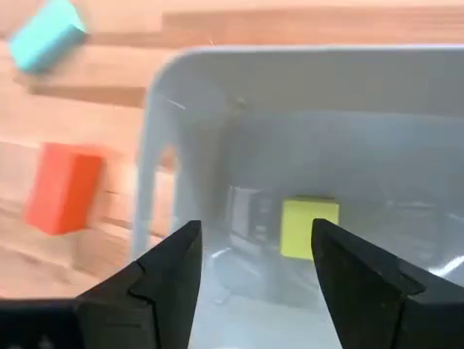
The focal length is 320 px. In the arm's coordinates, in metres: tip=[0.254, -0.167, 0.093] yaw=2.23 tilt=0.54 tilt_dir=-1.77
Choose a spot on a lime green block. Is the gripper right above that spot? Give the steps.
Lime green block: pixel (304, 209)
Spot straight below the gripper: (295, 218)
Error right in the image: about 0.004 m
Error up in the image: about 0.004 m
Image right, in the arm's axes = (cos(yaw), sin(yaw)) = (cos(2.23), sin(2.23)) = (-0.612, 0.790)
Image up, in the arm's axes = (-sin(yaw), cos(yaw)) = (-0.790, -0.612)
Move = error right * image right + error up * image up = 0.004 * (-0.612, 0.790) + 0.004 * (-0.790, -0.612) = (-0.006, 0.001) m
New position = tip + move = (0.254, -0.167) + (-0.006, 0.001) = (0.248, -0.166) m
Length of the move = sqrt((-0.006)^2 + 0.001^2) = 0.006 m
Lined up (within 0.02 m)? 0.006 < 0.02, so yes
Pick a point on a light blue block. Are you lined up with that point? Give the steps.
Light blue block: pixel (53, 32)
Spot straight below the gripper: (295, 218)
Error right in the image: about -0.186 m
Error up in the image: about 0.137 m
Image right, in the arm's axes = (cos(yaw), sin(yaw)) = (cos(2.23), sin(2.23)) = (-0.612, 0.790)
Image up, in the arm's axes = (-sin(yaw), cos(yaw)) = (-0.790, -0.612)
Move = error right * image right + error up * image up = -0.186 * (-0.612, 0.790) + 0.137 * (-0.790, -0.612) = (0.006, -0.231) m
New position = tip + move = (0.254, -0.167) + (0.006, -0.231) = (0.260, -0.398) m
Length of the move = sqrt(0.006^2 + (-0.231)^2) = 0.231 m
Lined up (within 0.02 m)? 0.231 >= 0.02, so no
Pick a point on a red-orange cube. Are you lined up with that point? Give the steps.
Red-orange cube: pixel (71, 162)
Spot straight below the gripper: (295, 218)
Error right in the image: about -0.155 m
Error up in the image: about 0.034 m
Image right, in the arm's axes = (cos(yaw), sin(yaw)) = (cos(2.23), sin(2.23)) = (-0.612, 0.790)
Image up, in the arm's axes = (-sin(yaw), cos(yaw)) = (-0.790, -0.612)
Move = error right * image right + error up * image up = -0.155 * (-0.612, 0.790) + 0.034 * (-0.790, -0.612) = (0.068, -0.143) m
New position = tip + move = (0.254, -0.167) + (0.068, -0.143) = (0.322, -0.310) m
Length of the move = sqrt(0.068^2 + (-0.143)^2) = 0.158 m
Lined up (within 0.02 m)? 0.158 >= 0.02, so no
